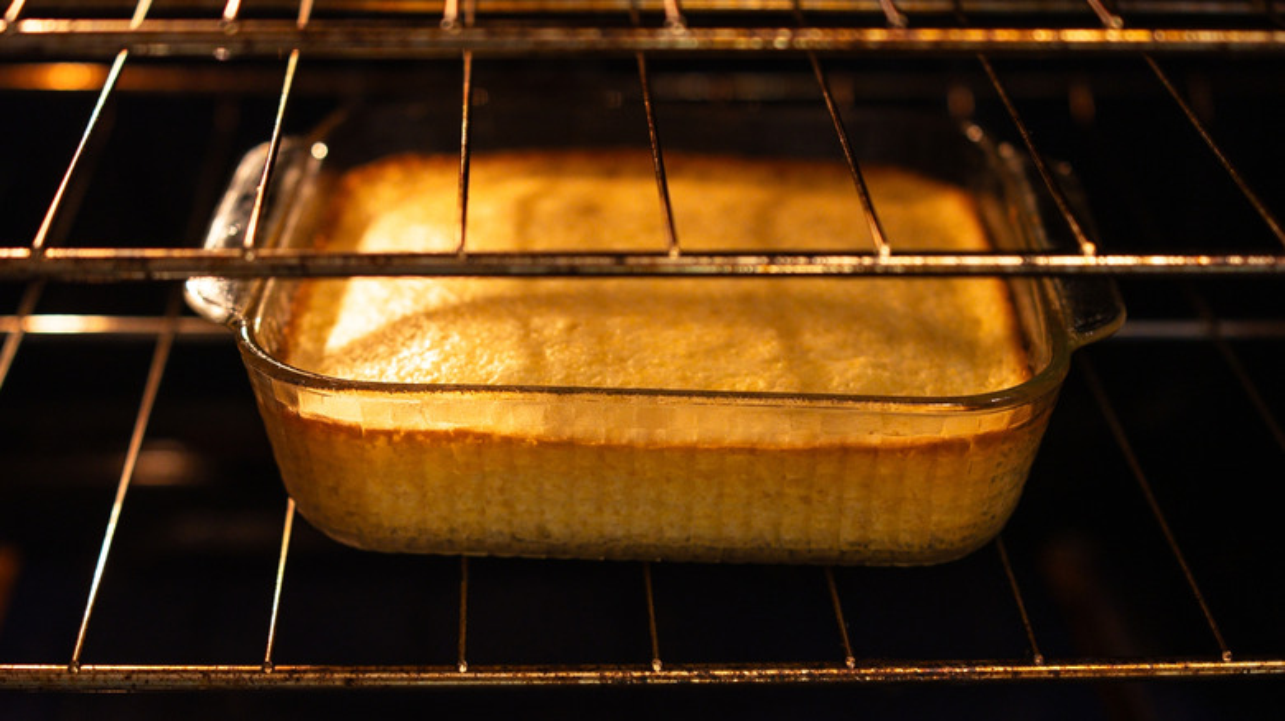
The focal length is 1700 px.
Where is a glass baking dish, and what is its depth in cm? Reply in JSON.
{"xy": [649, 435], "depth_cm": 43.9}
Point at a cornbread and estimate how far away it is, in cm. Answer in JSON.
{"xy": [651, 369], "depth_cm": 46.4}
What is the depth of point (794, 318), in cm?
48.5
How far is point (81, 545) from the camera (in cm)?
60.7
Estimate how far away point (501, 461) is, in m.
0.44
